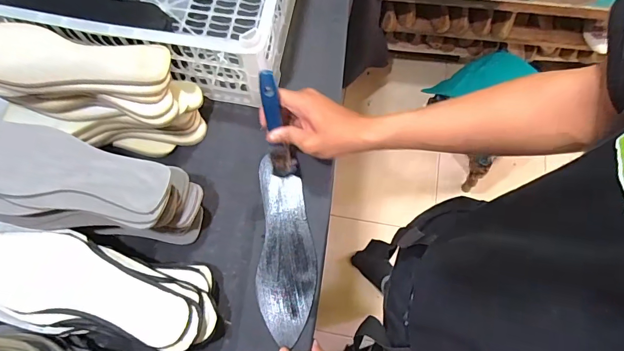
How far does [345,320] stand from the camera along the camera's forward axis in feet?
4.202

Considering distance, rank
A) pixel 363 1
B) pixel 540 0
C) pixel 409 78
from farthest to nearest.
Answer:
pixel 409 78 → pixel 363 1 → pixel 540 0

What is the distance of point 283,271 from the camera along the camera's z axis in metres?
0.516

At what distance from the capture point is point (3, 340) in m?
0.432

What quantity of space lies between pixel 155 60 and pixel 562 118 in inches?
17.87

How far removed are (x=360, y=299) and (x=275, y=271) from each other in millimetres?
876

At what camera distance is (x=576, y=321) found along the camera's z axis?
0.687ft

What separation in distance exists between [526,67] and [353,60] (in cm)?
51.9

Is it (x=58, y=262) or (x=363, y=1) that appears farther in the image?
(x=363, y=1)

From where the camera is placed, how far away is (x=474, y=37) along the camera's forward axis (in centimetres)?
119.8

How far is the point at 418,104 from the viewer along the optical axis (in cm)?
158.2

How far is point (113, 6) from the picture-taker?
1.684ft

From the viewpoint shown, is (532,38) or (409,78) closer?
(532,38)

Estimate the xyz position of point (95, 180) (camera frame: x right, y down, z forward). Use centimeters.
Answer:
(-24.7, 0.5, 44.2)

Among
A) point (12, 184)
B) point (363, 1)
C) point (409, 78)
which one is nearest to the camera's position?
point (12, 184)

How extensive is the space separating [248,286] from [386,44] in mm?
1070

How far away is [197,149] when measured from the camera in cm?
57.1

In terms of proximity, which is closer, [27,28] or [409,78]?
[27,28]

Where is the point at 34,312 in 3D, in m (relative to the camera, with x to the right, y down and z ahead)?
(-0.306, 0.151, 0.427)

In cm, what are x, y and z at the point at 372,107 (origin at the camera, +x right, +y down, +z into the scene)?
(24.5, -27.9, 157.8)

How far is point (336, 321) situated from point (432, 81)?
1006 millimetres

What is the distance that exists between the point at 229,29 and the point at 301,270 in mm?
406

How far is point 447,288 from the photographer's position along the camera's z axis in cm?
33.2
